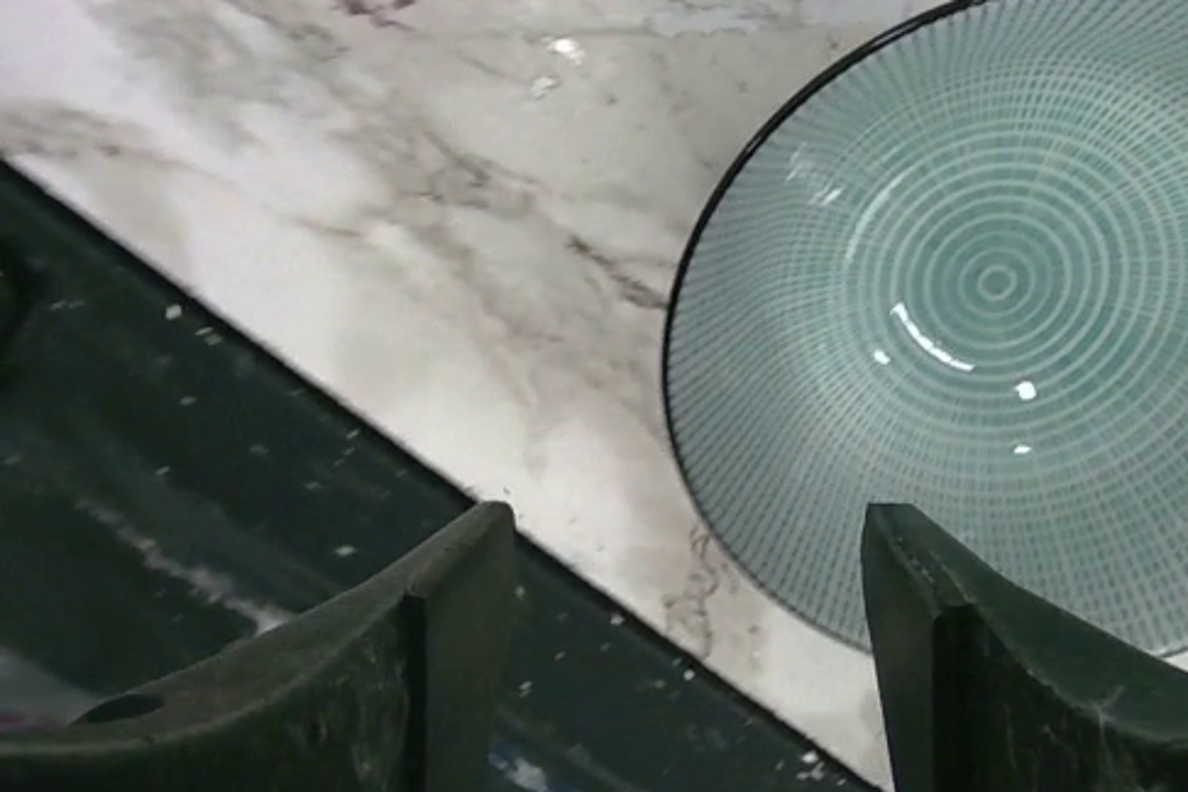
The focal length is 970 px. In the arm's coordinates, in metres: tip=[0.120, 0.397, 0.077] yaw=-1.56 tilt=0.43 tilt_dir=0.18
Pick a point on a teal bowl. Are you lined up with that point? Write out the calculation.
Teal bowl: at (1096, 272)
Spot straight below the gripper: (689, 516)
Gap right in the image ≈ 0.067 m
Gap up in the image ≈ 0.029 m
Image right, in the arm's axes = (cos(yaw), sin(yaw)) = (cos(-1.56), sin(-1.56)) = (0.011, -1.000)
Image up, in the arm's axes = (-sin(yaw), cos(yaw)) = (1.000, 0.011)
Move = gap right * image right + gap up * image up = 0.067 * (0.011, -1.000) + 0.029 * (1.000, 0.011) = (0.030, -0.067) m
New position = tip + move = (0.120, 0.397) + (0.030, -0.067) = (0.150, 0.330) m
Length of the move = sqrt(0.030^2 + (-0.067)^2) = 0.073 m
Lined up (within 0.02 m)? 0.073 >= 0.02, so no
